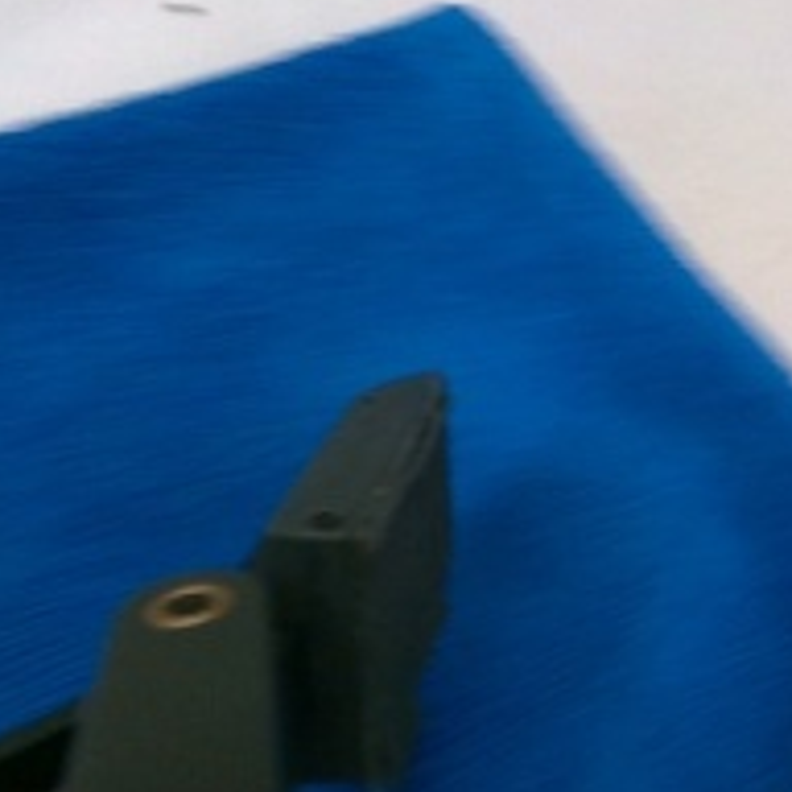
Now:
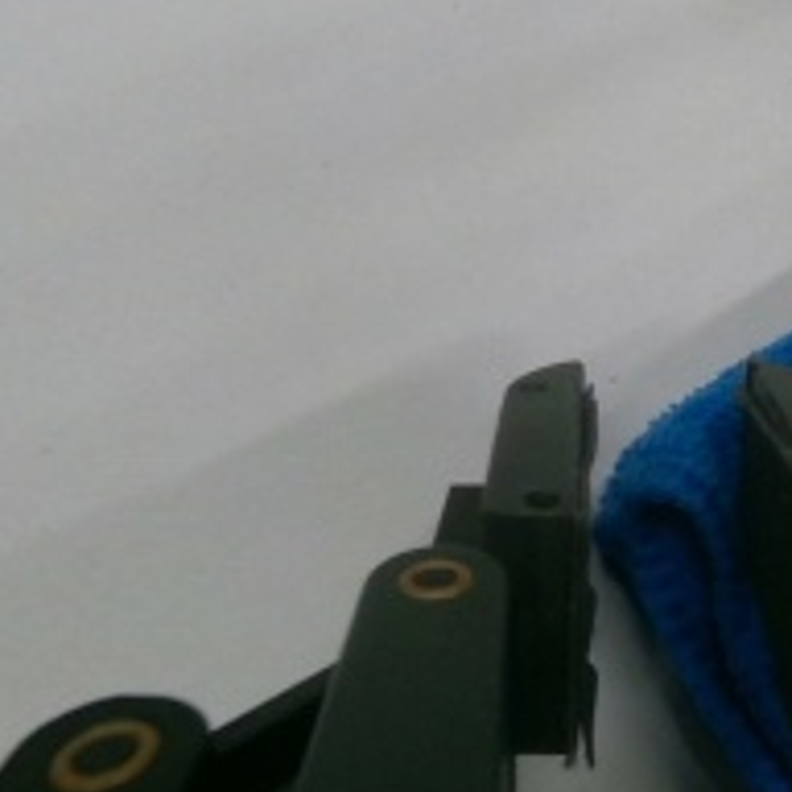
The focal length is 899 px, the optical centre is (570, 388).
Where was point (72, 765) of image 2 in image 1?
on the gripper
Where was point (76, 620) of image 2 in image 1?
out of view
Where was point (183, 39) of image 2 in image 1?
out of view
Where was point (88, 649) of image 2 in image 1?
out of view
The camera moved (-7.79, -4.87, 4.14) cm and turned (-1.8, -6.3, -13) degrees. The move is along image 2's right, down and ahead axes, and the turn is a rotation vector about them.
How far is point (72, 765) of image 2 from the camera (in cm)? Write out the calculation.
Same point in image 1: it moves with the camera, so can't triangulate
Estimated depth: about 5.5 cm
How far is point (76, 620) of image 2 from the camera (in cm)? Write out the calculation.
Same point in image 1: out of view, so can't triangulate
Estimated depth: about 10.4 cm
